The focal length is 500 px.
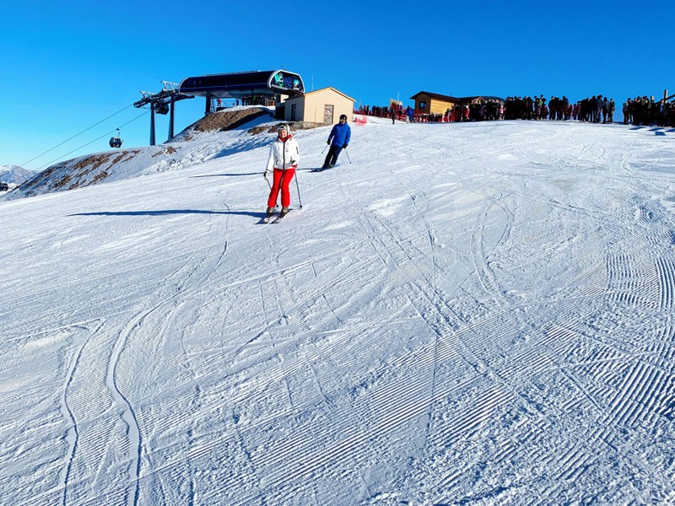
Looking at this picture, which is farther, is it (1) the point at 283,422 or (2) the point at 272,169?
(2) the point at 272,169

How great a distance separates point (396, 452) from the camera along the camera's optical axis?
8.77ft

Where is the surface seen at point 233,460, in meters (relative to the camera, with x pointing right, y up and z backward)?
(-0.56, -1.11, -2.68)

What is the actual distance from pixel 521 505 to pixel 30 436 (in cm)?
273

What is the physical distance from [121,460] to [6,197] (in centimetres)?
4387

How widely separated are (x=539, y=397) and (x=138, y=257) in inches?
226

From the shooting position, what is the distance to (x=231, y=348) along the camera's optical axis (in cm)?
402

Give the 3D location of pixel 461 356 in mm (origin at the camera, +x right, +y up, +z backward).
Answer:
(903, -750, -3645)

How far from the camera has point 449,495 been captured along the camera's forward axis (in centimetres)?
235

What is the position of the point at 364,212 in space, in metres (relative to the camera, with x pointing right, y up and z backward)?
(0.48, 0.71, -8.71)

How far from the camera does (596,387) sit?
3133 millimetres

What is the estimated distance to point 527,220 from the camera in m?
7.49

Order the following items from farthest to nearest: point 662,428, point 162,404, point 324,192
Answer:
point 324,192, point 162,404, point 662,428

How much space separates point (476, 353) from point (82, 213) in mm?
9899

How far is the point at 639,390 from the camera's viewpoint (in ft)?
10.1

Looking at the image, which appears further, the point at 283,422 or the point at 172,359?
the point at 172,359

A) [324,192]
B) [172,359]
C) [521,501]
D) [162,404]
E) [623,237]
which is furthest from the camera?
[324,192]

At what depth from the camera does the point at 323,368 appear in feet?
11.9

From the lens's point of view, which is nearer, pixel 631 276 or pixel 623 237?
pixel 631 276

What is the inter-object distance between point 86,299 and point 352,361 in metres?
3.31

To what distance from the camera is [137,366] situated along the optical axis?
12.4 ft

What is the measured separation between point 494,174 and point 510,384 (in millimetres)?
8935

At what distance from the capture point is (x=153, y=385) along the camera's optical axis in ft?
11.5
